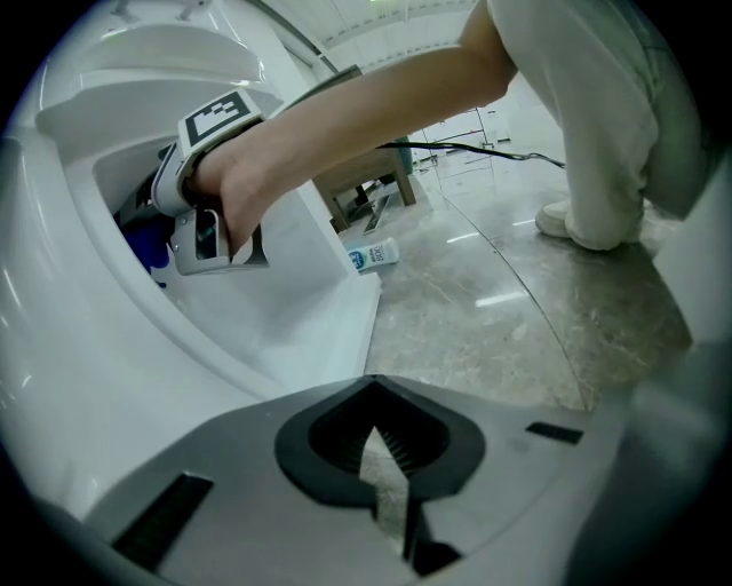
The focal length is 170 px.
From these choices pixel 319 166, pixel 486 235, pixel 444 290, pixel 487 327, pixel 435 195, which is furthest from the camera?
pixel 435 195

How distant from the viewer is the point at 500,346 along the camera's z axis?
0.613ft

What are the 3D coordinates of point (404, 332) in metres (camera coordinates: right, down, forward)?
(0.059, 0.067, 0.275)

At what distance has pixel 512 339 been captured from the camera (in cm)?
18.4

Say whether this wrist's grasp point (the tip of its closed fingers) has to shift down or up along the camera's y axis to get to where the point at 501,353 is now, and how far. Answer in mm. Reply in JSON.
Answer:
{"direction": "down", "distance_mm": 24}

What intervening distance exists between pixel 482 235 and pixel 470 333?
11.86 inches

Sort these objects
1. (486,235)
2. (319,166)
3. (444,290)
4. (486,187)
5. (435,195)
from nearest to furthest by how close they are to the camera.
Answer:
(319,166)
(444,290)
(486,235)
(486,187)
(435,195)

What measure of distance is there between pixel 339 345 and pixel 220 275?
0.244 metres

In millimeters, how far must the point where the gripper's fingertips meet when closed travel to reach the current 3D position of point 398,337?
170

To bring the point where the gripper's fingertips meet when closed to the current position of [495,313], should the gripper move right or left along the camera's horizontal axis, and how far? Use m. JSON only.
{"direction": "right", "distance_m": 0.184}

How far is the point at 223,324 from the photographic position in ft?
0.786

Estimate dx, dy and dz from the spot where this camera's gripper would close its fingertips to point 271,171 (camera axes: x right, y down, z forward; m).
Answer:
(-0.067, -0.128, -0.024)

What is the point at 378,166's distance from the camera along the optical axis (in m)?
0.755

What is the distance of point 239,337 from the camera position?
0.260 meters

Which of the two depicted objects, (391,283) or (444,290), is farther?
(391,283)

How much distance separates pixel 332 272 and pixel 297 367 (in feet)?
0.607

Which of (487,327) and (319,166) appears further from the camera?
(487,327)

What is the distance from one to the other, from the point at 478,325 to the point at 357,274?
0.250 meters

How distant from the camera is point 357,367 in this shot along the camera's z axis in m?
0.219

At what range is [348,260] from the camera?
34.4cm

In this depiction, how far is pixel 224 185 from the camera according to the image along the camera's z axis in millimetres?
87

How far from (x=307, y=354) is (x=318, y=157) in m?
0.233

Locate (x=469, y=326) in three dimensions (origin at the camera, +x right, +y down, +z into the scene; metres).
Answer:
(0.149, 0.052, 0.230)

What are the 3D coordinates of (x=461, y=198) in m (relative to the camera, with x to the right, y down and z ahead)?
(0.409, -0.409, 0.651)

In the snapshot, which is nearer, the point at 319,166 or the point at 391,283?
the point at 319,166

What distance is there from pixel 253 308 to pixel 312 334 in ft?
0.471

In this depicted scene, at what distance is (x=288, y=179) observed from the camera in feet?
0.306
